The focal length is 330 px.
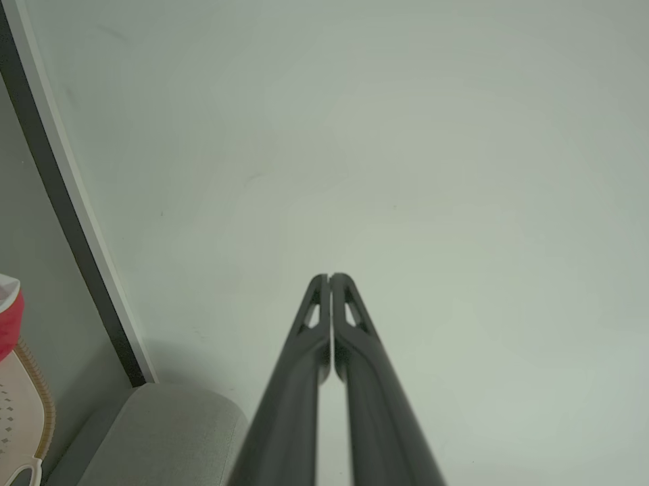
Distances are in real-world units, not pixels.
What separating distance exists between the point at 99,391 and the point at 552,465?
4.197ft

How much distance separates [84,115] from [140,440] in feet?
1.83

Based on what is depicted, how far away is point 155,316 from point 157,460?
29.3 cm

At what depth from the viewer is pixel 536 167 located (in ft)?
1.77

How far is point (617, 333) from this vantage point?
2.274 feet

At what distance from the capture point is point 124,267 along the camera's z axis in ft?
2.15

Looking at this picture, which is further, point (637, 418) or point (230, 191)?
point (637, 418)

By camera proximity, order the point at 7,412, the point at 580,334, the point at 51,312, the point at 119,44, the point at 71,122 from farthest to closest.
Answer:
the point at 580,334
the point at 51,312
the point at 71,122
the point at 119,44
the point at 7,412

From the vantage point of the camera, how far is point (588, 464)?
941mm

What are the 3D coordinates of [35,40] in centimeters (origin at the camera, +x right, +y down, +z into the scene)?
(-42.1, -29.7, 46.5)

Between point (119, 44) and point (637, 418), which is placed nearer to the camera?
point (119, 44)

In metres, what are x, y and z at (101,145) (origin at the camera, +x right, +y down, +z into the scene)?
(-0.367, -0.161, 0.538)

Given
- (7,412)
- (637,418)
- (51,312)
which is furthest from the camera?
(637,418)

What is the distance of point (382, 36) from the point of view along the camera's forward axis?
46.0 centimetres

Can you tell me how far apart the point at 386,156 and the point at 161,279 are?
50.0 centimetres

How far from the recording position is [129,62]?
479mm

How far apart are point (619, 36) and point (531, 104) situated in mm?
138

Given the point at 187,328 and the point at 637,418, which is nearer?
the point at 187,328

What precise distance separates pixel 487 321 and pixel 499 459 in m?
0.58

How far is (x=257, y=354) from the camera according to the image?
30.03 inches

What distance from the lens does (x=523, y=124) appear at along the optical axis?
1.669ft

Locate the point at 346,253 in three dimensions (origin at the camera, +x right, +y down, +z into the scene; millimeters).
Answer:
(42, 20, 626)

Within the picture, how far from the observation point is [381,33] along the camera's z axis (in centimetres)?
45.8
